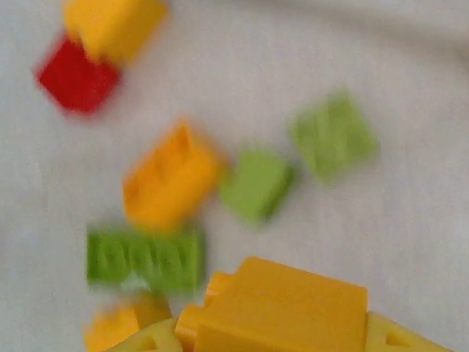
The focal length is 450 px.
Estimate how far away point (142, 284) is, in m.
0.23
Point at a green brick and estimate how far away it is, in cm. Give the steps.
Position in the image: (163, 263)
Edges: (145, 233), (145, 288)
Apparent span = 288 - 233 = 55 px
Actual span ≈ 2.8 cm
Depth = focal length × actual span / apparent span = 450 × 2.8 / 55 = 22.9 cm
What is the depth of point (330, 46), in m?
0.22
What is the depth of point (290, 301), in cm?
8.5
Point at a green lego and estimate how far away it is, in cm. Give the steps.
Position in the image: (333, 140)
Edges: (302, 155), (363, 119)
Apparent span = √((363 - 302)² + (155 - 119)²) = 71 px
Actual span ≈ 3.1 cm
Depth = focal length × actual span / apparent span = 450 × 3.1 / 71 = 19.6 cm
